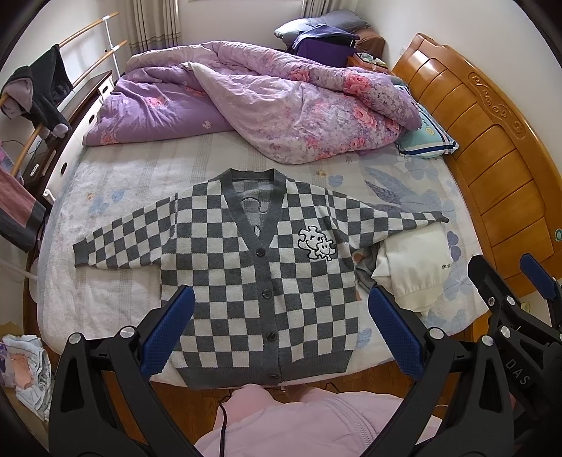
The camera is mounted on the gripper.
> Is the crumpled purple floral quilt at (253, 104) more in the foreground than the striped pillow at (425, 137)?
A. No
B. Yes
B
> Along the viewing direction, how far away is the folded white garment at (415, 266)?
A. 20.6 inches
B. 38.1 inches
A
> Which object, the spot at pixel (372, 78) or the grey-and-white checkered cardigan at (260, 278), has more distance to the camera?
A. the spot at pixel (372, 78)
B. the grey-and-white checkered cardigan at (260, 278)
A
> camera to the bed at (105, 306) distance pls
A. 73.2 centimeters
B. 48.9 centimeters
B
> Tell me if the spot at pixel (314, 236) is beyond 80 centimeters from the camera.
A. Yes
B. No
B
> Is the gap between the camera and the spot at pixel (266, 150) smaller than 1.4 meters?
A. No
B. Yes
B
